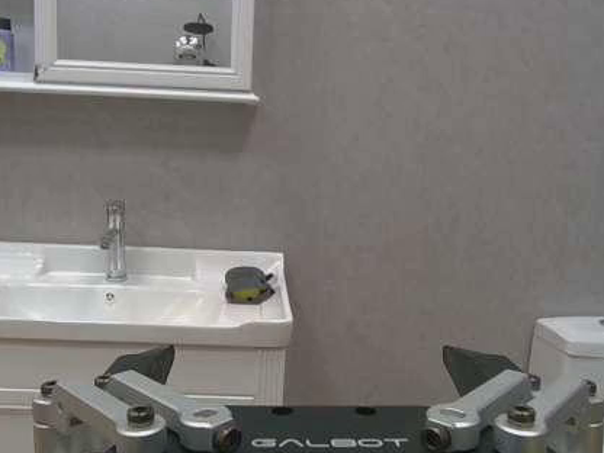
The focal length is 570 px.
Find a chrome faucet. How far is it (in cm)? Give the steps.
Pixel: (112, 240)
Opposite edges: (111, 200), (114, 280)
Span in the image = √((114 − 111)² + (280 − 200)²) = 80 px
Actual span ≈ 19.6 cm
Depth = focal length × actual span ÷ span in the image = 570 × 19.6 ÷ 80 = 139.7 cm
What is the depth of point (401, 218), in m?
1.464
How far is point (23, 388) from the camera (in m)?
0.988
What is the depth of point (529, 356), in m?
1.509
